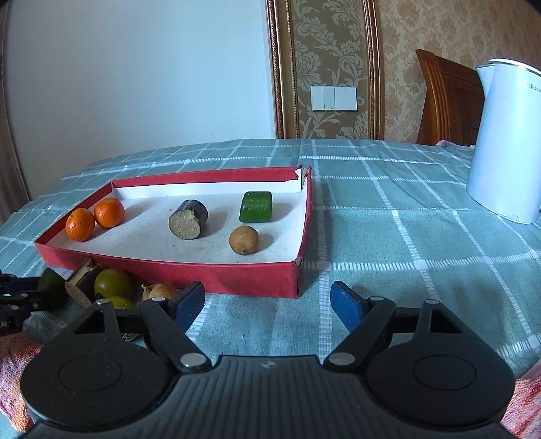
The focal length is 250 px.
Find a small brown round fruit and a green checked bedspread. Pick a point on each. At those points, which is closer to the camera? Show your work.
Small brown round fruit: pixel (243, 238), depth ~ 21.8 cm
Green checked bedspread: pixel (397, 227), depth ~ 24.8 cm
Depths: 21.8 < 24.8
Answer: small brown round fruit
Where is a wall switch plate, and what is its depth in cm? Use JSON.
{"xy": [316, 90], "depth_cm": 76.2}
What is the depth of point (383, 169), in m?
0.40
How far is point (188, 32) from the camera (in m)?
0.67
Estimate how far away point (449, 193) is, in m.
0.31
